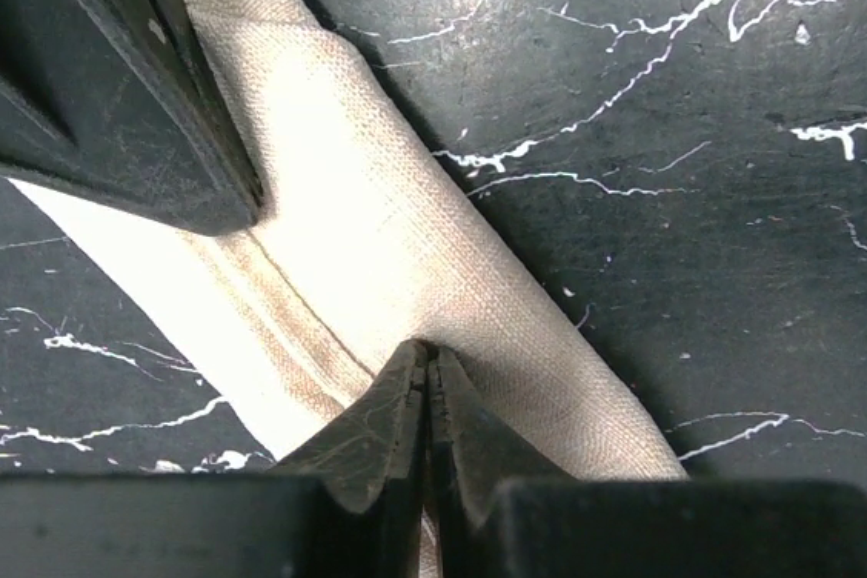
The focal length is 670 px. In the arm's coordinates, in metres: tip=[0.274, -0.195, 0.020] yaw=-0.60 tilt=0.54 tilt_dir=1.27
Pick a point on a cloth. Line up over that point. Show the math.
Cloth: at (369, 266)
Going straight down, the gripper lands at: (432, 340)
Offset right in the image ≈ -0.011 m
Offset up in the image ≈ 0.022 m
Image right, in the arm's axes = (cos(yaw), sin(yaw)) = (cos(-0.60), sin(-0.60)) = (0.825, -0.565)
Image up, in the arm's axes = (-sin(yaw), cos(yaw)) = (0.565, 0.825)
Move = offset right × image right + offset up × image up = -0.011 × (0.825, -0.565) + 0.022 × (0.565, 0.825) = (0.003, 0.024) m
New position = tip + move = (0.274, -0.195) + (0.003, 0.024) = (0.277, -0.171) m
Distance to move = √(0.003² + 0.024²) = 0.024 m
Lined up before the move (within 0.02 m)? 0.024 ≥ 0.02, so no
